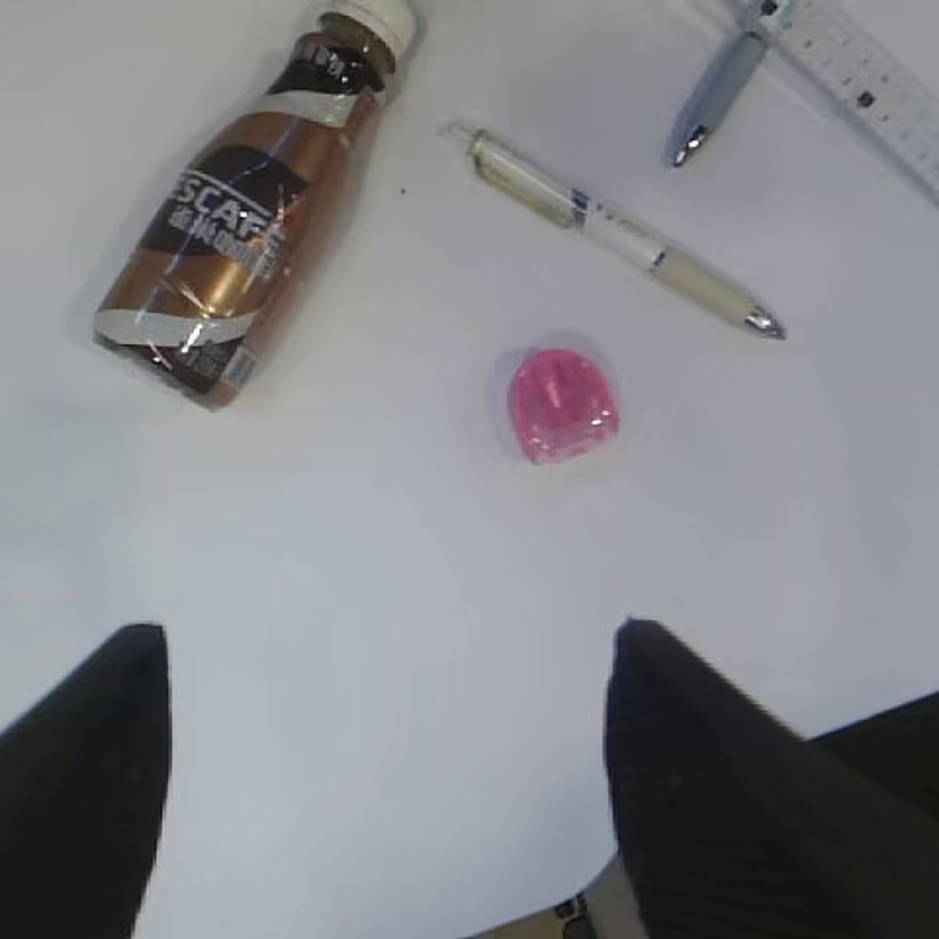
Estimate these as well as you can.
fingers to the ruler at (871,89) forward along the gripper's axis ... 29 centimeters.
end effector advance needed to reach the pen at (501,167) ... 28 centimeters.
required lateral move for the pen at (501,167) ... Right.
end effector advance needed to reach the pink translucent pencil sharpener at (562,405) ... 24 centimeters.
the pink translucent pencil sharpener at (562,405) horizontal side vs hand ... Right.
hand lateral shift for the ruler at (871,89) ... 18 centimeters right.
